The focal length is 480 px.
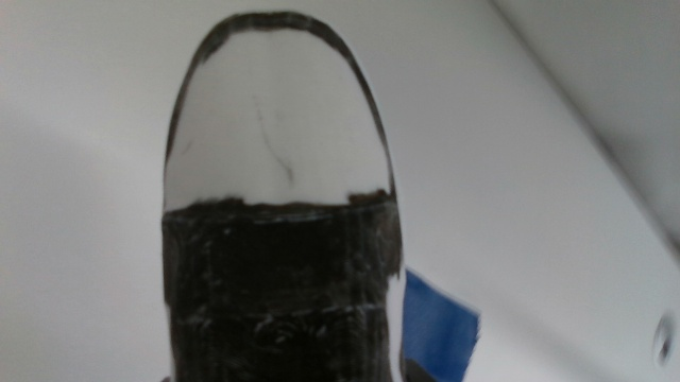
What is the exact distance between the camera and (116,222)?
0.21m

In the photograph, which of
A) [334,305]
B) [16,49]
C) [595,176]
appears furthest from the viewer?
[595,176]

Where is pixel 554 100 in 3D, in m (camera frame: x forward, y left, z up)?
(0.345, -0.149, 0.067)

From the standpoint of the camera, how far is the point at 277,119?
7.01 inches

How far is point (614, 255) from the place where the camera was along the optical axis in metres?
0.40

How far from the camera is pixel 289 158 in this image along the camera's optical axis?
0.543ft

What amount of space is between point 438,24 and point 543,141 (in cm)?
11.9

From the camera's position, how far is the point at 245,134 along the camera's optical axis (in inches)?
5.99

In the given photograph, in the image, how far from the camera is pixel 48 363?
0.664ft

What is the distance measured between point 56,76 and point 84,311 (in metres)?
0.10

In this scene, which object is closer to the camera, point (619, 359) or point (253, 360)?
point (253, 360)

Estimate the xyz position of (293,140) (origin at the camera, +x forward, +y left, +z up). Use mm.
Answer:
(182, 19, 20)

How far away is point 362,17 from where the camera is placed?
0.882ft

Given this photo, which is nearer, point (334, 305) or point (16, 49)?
point (334, 305)

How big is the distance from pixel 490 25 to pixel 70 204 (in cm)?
26.0

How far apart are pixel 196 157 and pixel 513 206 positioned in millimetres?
255

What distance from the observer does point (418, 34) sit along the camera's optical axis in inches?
11.25
